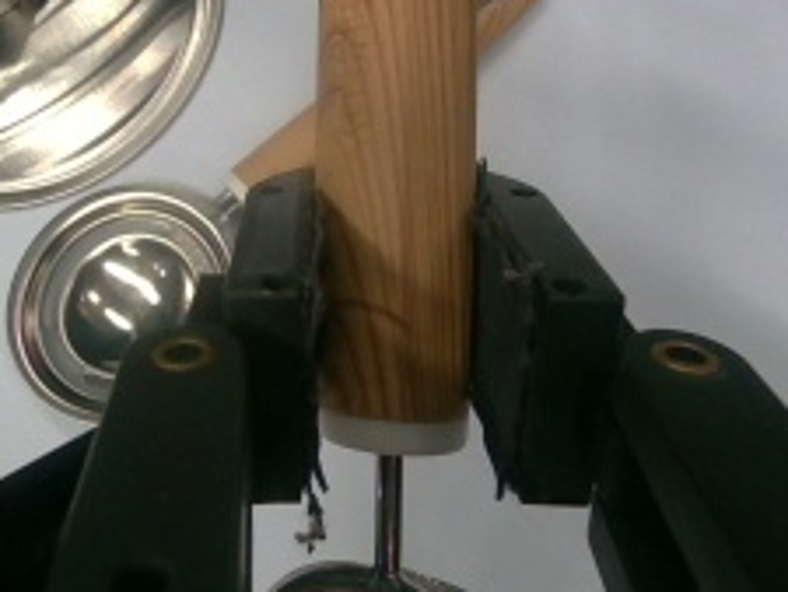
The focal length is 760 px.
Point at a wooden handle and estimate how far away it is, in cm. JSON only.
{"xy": [394, 131], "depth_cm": 9.6}
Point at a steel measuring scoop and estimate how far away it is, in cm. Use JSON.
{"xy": [33, 36], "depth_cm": 27.5}
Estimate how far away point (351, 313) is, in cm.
9.5
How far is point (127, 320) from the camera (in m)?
0.228
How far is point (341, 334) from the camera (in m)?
0.096
